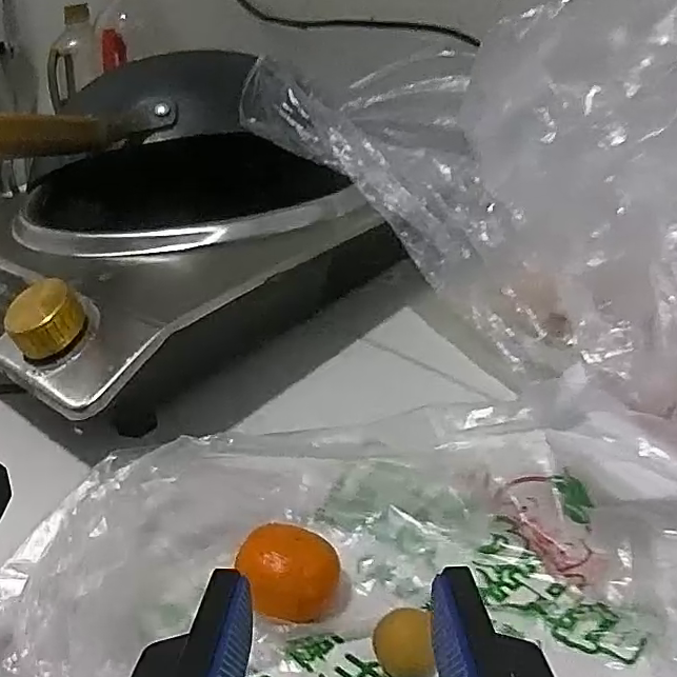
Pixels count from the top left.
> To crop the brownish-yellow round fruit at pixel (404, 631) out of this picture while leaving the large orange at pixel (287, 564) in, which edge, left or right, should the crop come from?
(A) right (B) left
(A) right
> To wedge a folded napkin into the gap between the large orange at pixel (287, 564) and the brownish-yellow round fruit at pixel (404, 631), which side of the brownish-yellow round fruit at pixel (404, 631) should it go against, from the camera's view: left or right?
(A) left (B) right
(A) left
